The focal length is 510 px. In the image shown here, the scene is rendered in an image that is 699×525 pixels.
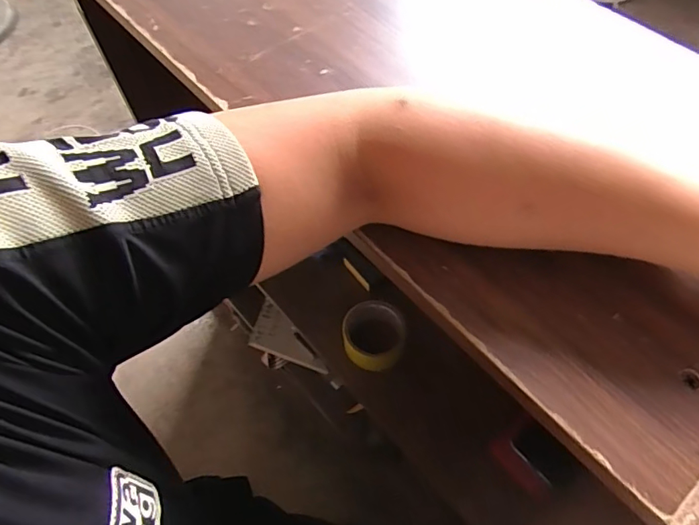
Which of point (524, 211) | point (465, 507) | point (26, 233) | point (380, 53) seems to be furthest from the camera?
point (465, 507)

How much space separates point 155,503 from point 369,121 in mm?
256

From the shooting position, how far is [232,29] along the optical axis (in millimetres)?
486

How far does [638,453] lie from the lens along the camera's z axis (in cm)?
28.2

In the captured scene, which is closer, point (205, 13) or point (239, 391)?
point (205, 13)

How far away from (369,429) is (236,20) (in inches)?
33.80

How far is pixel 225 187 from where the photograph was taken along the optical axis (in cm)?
27.5

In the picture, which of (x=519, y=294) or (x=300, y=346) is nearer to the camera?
(x=519, y=294)

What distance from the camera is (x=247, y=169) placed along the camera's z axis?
0.28 m

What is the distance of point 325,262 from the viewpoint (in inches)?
32.22

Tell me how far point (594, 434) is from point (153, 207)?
10.68 inches

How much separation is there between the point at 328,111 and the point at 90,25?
1.696 ft

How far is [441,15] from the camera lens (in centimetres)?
50.7

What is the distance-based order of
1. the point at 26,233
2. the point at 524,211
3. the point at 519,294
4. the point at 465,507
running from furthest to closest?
the point at 465,507
the point at 519,294
the point at 524,211
the point at 26,233

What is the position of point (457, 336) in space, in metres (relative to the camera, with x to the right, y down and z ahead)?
(0.069, 0.047, 0.328)

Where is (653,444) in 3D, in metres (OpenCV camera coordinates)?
(0.169, 0.101, 0.284)

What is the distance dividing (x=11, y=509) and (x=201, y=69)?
0.37m

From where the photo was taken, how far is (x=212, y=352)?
4.115 feet

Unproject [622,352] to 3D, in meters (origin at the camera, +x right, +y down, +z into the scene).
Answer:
(0.167, 0.055, 0.312)

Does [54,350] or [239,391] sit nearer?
[54,350]

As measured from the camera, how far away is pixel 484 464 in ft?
2.17

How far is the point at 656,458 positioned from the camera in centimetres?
27.9

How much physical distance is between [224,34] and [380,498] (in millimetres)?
881
